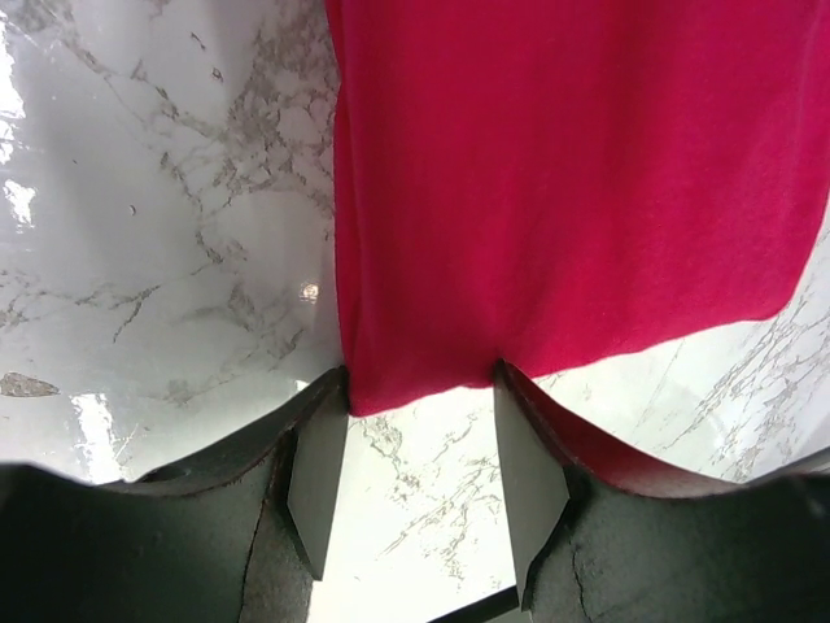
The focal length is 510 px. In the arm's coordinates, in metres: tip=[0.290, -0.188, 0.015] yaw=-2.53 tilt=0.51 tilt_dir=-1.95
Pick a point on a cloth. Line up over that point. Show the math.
Cloth: at (577, 182)
Where the gripper would land: (416, 377)
Error right in the image ~ 0.044 m
Error up in the image ~ 0.054 m
Image right, in the arm's axes = (cos(yaw), sin(yaw)) = (cos(-2.53), sin(-2.53)) = (-0.819, -0.574)
Image up, in the arm's axes = (-sin(yaw), cos(yaw)) = (0.574, -0.819)
Move = error right * image right + error up * image up = 0.044 * (-0.819, -0.574) + 0.054 * (0.574, -0.819) = (-0.005, -0.069) m
New position = tip + move = (0.290, -0.188) + (-0.005, -0.069) = (0.285, -0.257) m
Distance to move = sqrt((-0.005)**2 + (-0.069)**2) = 0.069 m
Lined up to begin with (within 0.02 m)? 0.069 >= 0.02, so no
